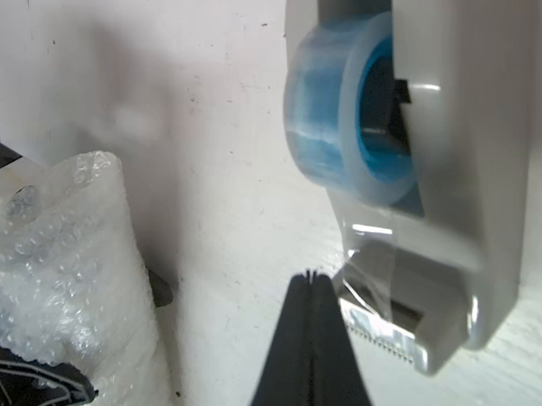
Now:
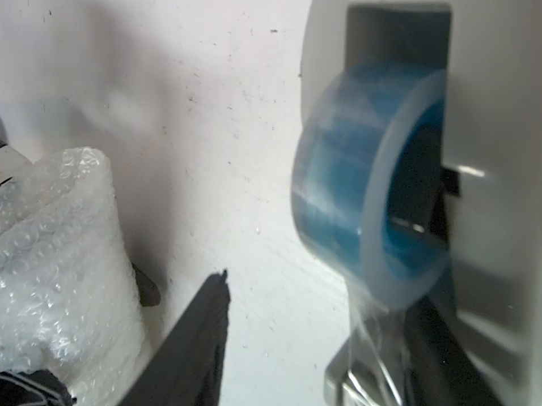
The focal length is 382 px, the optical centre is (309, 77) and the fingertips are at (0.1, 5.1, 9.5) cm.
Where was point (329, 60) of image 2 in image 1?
[305, 19]
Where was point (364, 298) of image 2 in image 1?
[354, 200]
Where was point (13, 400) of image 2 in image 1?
[36, 400]
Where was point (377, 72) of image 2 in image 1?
[343, 22]
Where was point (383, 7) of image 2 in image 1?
out of view
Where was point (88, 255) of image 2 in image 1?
[105, 247]
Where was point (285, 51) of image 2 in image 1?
[275, 41]
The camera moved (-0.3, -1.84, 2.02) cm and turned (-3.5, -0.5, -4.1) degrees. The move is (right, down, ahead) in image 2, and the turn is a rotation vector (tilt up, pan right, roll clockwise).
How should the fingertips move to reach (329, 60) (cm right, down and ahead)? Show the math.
Same point in image 1: (305, 19)
Lens distortion: small
Corrected for the turn = (305, 19) rotated by (3.5, 0.5, 4.1) degrees = (313, -5)
Shift in y = -5 - 60 = -65 px
Pixels from centre = -5 - 77 = -82 px
Depth = (focal length * move down - pixels from centre * move ahead) / shift = (382 * (-1.84) - (-82) * 2.02) / (-65) = (-702.88 - (-165.64)) / (-65) = -537.24 / (-65) = 8.3 cm
Right of the camera = (x - centre x) * depth / focal length = (329 - 309) * 8.3 / 382 = 0.4 cm
Down from the camera = (y - centre y) * depth / focal length = (60 - 77) * 8.3 / 382 = -0.4 cm
From the fingertips = (right, down, depth) - fingertips = (0.4, -0.4, 8.3) - (0.1, 5.1, 9.5) = (0.3, -5.5, -1.2) cm
Between the fingers? no
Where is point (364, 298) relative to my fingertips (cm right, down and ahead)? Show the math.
Same point in image 1: (354, 200)
Lens distortion: small
Corrected for the turn = (354, 200) rotated by (3.5, 0.5, 4.1) degrees = (349, 178)
Shift in y = 178 - 298 = -120 px
Pixels from centre = 178 - 77 = 101 px
Depth = (focal length * move down - pixels from centre * move ahead) / shift = (382 * (-1.84) - 101 * 2.02) / (-120) = (-702.88 - 204.02) / (-120) = -906.9 / (-120) = 7.6 cm
Right of the camera ~ 1.1 cm
Down from the camera ~ 4.1 cm
From the fingertips = (right, down, depth) - fingertips = (1.1, 4.1, 7.6) - (0.1, 5.1, 9.5) = (1.0, -1.0, -1.9) cm
Between the fingers? maybe
